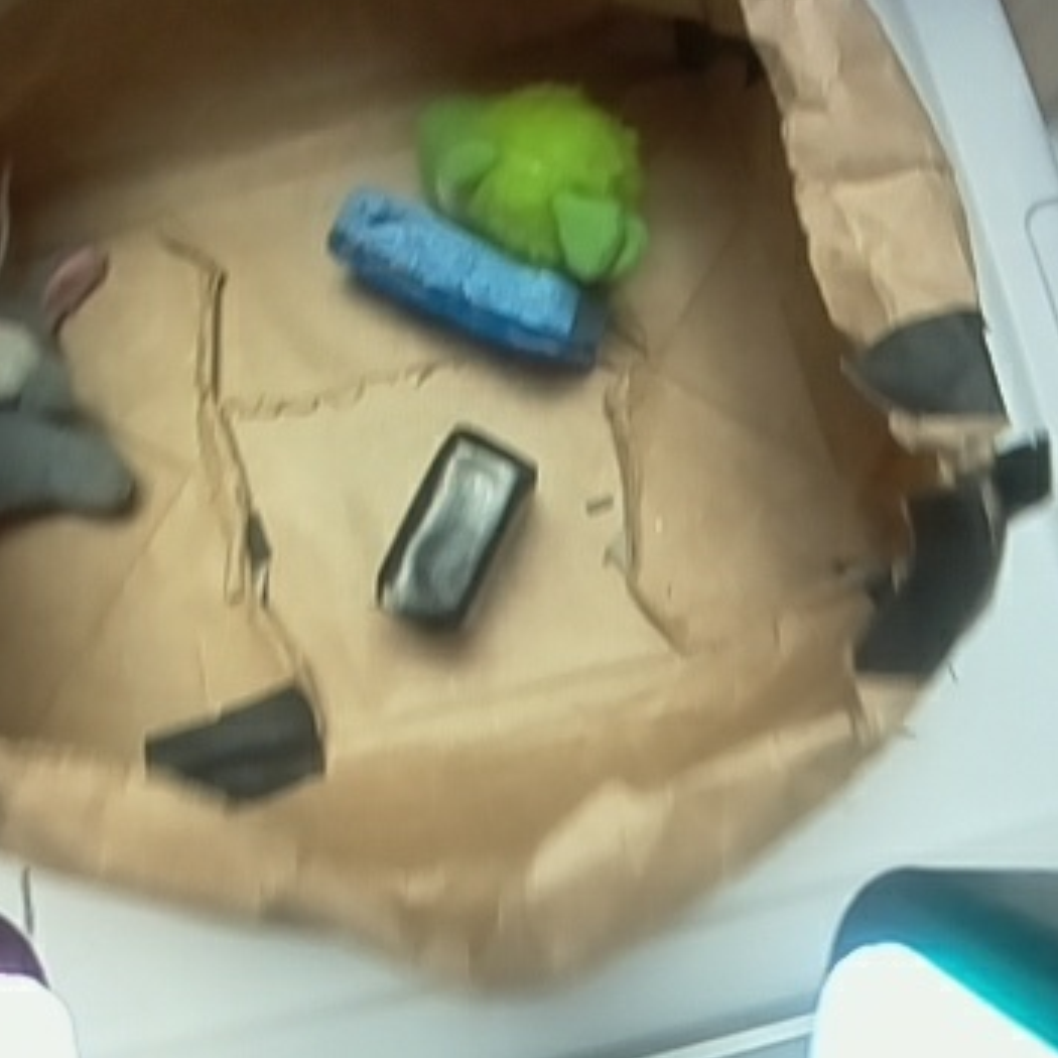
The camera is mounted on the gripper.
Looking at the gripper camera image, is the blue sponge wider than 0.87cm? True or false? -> True
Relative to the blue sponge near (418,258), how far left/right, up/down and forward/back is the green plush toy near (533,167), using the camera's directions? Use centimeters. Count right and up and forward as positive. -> 2.6, 1.3, -2.4
